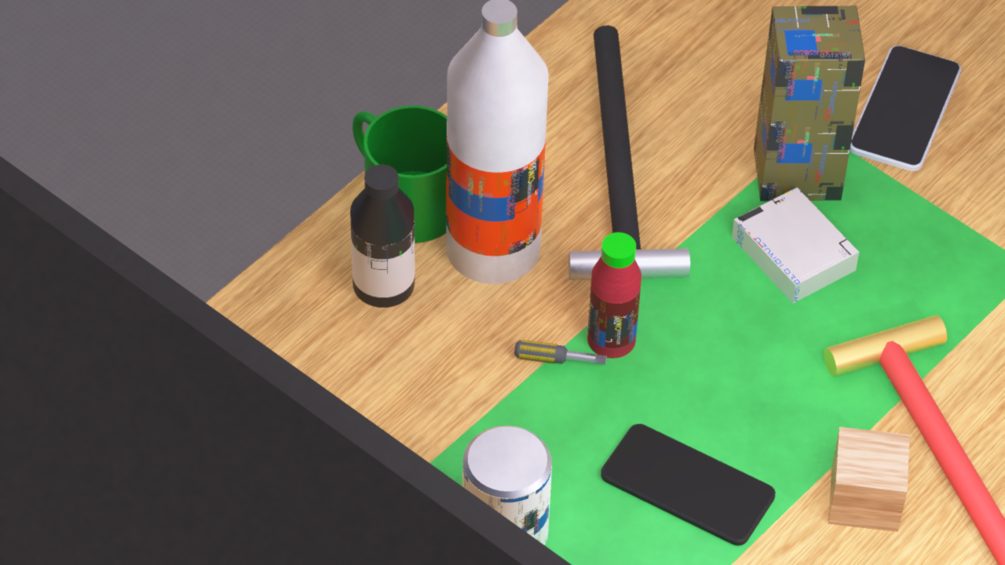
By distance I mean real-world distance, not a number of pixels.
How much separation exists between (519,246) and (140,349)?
2.285ft

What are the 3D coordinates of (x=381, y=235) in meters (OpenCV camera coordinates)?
(-0.108, -0.042, 2.481)

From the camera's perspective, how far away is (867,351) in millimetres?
2508

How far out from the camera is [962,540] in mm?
2410

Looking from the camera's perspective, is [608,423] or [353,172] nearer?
[608,423]

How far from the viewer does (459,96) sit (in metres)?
2.410

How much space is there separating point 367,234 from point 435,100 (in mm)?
1129

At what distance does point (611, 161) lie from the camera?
2.650m

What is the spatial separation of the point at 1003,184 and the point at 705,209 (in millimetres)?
288

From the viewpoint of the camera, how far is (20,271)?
1.966 meters

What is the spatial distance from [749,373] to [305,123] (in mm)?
1185

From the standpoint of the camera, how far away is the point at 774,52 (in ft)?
8.314

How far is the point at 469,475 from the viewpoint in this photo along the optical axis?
231.1cm

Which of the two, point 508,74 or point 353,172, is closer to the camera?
point 508,74

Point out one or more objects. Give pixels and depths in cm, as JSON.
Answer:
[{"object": "box", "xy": [794, 245], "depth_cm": 258.0}, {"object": "phone", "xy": [905, 108], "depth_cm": 272.0}]

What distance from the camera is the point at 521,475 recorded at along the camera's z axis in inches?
90.92

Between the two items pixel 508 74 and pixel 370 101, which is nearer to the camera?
pixel 508 74

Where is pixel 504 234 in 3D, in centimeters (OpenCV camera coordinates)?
(0.2, -4.4, 252.7)
